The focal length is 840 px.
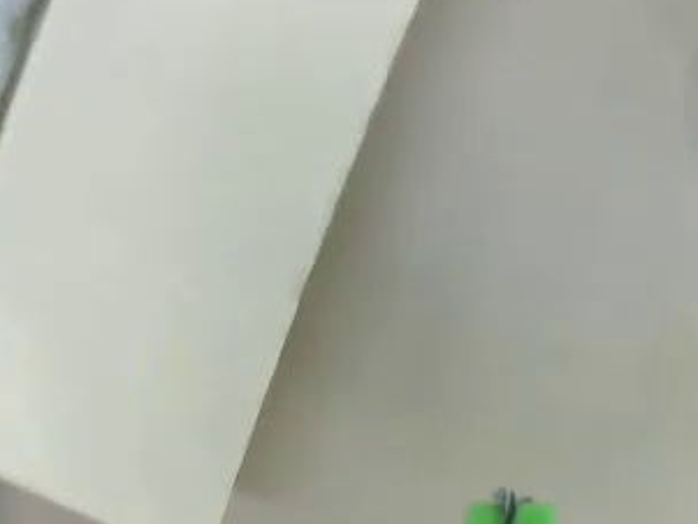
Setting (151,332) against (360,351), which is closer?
(151,332)

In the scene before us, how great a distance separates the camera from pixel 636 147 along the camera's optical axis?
1.267 ft

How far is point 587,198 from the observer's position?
0.389m

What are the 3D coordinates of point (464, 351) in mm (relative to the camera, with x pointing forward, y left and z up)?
(398, -56, -43)

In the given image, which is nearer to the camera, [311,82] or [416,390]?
[311,82]

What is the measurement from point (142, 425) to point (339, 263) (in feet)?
0.445

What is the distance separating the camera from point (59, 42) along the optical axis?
0.284 metres

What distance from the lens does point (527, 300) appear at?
39.5cm

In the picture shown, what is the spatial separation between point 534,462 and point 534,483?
11 millimetres

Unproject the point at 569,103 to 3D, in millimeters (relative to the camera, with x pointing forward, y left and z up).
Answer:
(386, -105, 78)

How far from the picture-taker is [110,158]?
286mm

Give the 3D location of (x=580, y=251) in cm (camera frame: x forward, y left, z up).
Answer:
(39.2, -11.2, 0.6)

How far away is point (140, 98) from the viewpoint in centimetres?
28.3

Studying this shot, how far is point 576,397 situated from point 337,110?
205 mm

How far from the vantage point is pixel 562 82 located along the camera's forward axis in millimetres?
385

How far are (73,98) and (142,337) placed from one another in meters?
0.089

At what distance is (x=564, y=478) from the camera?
402mm

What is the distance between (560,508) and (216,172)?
251mm

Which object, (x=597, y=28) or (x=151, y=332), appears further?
(x=597, y=28)

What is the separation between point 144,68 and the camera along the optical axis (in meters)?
0.281

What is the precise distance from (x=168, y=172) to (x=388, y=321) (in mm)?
152
